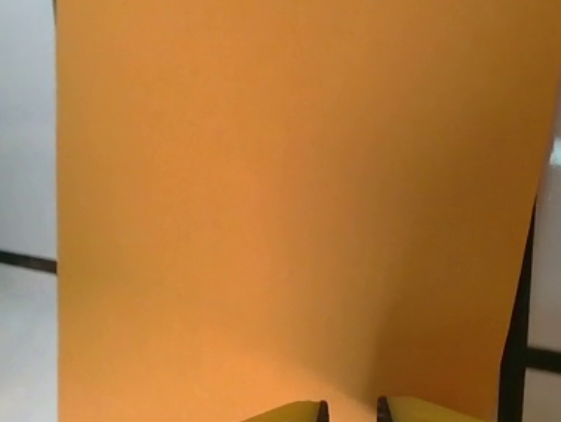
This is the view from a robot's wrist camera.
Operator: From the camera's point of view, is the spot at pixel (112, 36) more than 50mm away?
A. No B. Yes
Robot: B. Yes
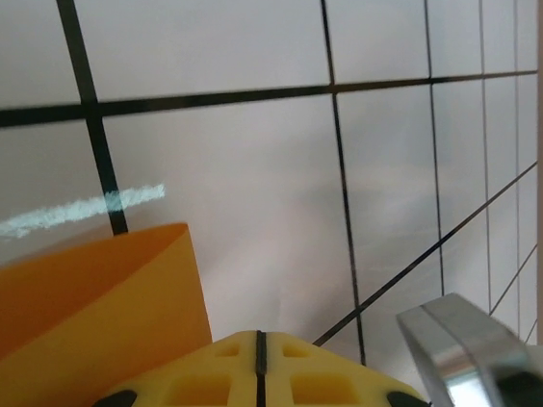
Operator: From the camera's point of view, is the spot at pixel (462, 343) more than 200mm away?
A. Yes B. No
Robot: B. No
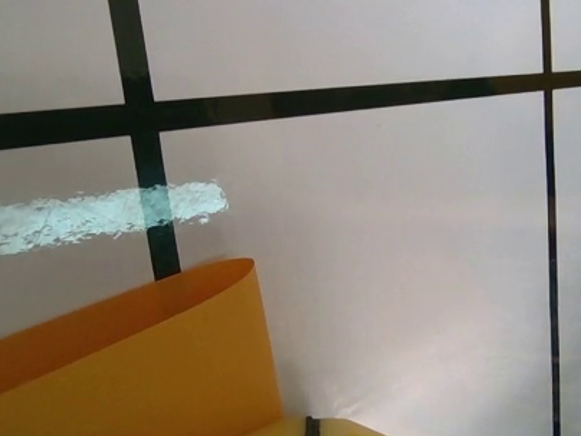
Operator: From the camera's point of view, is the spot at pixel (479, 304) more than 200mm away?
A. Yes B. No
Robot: B. No
